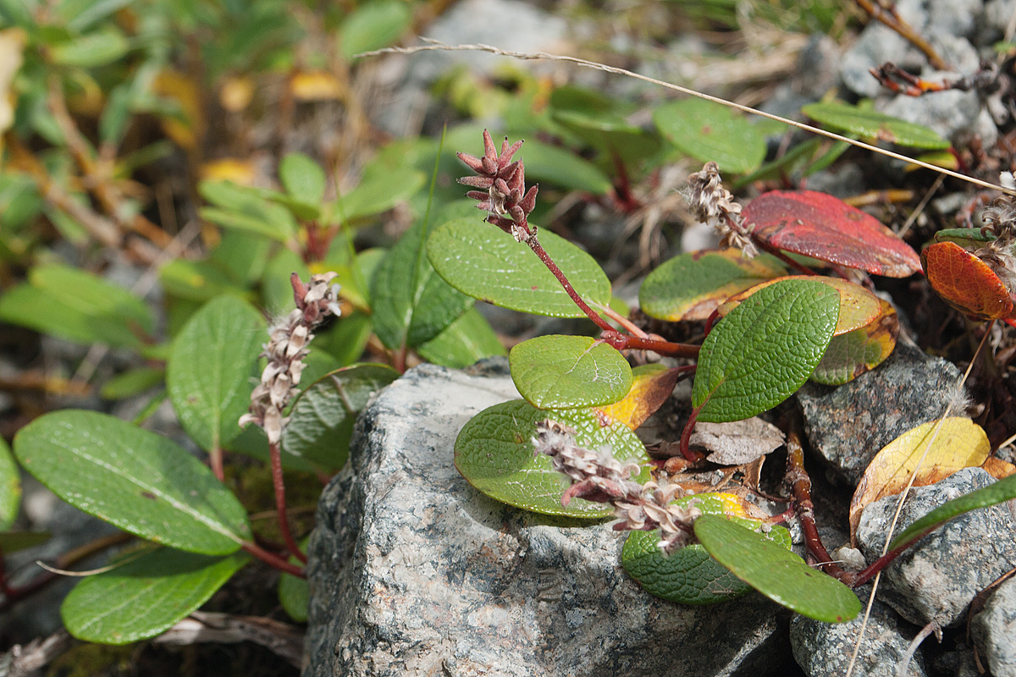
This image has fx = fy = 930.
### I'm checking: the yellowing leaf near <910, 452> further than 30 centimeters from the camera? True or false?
False.

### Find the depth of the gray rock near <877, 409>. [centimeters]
13 centimeters.

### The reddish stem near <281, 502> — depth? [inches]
5 inches.

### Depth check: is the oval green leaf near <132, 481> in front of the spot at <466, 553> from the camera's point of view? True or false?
False.

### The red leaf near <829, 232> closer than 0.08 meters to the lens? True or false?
False.

